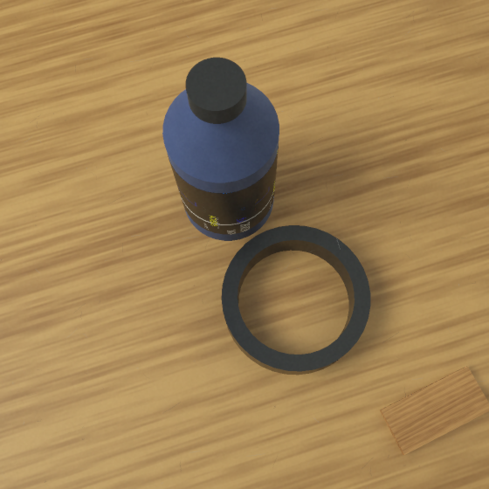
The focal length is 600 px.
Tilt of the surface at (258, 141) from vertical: 33 deg
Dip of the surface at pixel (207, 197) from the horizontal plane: 90 deg
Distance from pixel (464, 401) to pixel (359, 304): 3.6 inches
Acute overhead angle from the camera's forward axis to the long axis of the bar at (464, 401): 68 deg
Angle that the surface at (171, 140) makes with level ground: 57 deg
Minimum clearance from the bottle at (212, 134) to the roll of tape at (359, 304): 0.3 inches
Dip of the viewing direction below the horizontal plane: 73 deg
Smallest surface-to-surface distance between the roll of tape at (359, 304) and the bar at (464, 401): 1.6 inches
